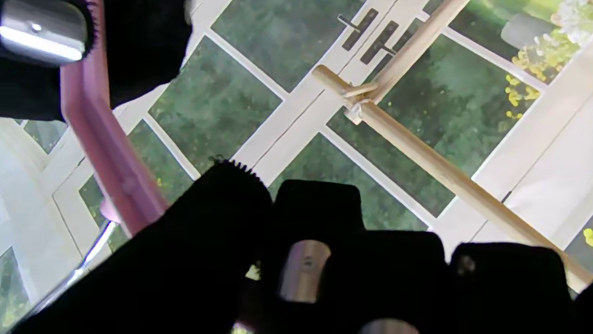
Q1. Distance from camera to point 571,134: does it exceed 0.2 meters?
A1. yes

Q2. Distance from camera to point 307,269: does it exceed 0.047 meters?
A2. yes

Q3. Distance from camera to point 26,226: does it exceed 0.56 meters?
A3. yes

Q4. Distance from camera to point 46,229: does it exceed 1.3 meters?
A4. no

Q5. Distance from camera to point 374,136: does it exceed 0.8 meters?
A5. no

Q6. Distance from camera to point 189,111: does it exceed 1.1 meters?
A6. no

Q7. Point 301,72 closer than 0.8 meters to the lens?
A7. yes

